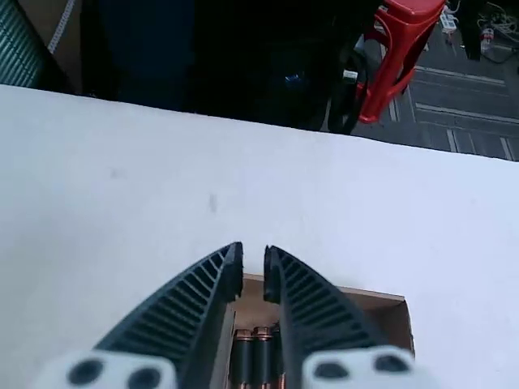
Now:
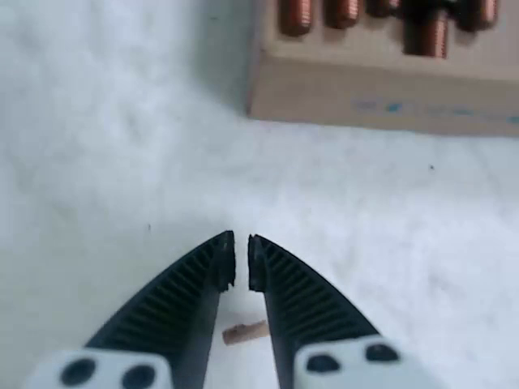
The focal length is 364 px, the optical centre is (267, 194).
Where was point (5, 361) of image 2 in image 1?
out of view
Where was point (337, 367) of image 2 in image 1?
on the gripper
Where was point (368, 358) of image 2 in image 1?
on the gripper
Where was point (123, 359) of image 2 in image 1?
on the gripper
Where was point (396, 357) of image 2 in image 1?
on the gripper
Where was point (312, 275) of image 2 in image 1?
on the gripper
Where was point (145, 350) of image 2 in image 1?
on the gripper
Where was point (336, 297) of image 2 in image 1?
on the gripper
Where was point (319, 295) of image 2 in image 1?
on the gripper
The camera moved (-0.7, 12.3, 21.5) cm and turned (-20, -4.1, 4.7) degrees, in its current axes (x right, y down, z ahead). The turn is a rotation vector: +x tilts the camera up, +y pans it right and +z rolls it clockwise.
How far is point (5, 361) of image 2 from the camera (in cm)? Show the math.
In image 1: out of view, so can't triangulate
Depth by eye ≈ 14.5 cm
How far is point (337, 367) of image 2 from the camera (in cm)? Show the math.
In image 1: it moves with the camera, so can't triangulate
Depth by eye ≈ 7.5 cm
